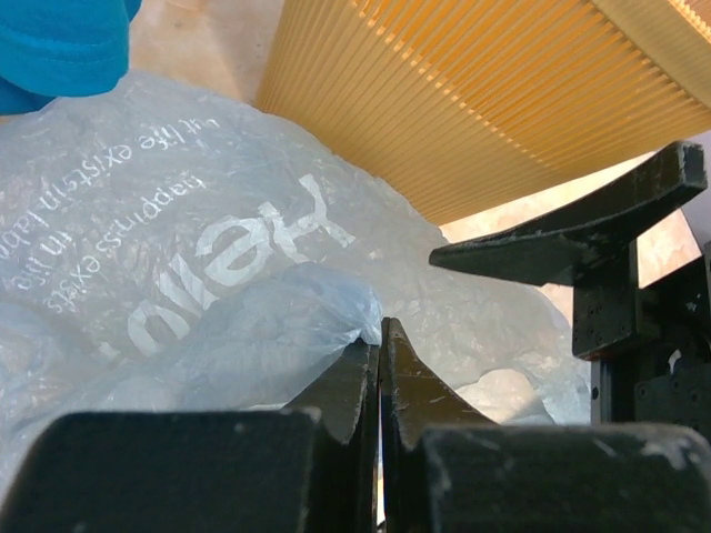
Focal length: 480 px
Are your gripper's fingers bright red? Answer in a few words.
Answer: No, they're black.
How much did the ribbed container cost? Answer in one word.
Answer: Unknown
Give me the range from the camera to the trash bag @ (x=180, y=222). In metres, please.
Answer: 0.248 m
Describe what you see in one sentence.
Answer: My black gripper is pinching a translucent plastic bag with white lettering, near a ribbed yellow-orange container and something blue in the corner.
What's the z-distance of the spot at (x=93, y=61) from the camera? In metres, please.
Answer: 0.151 m
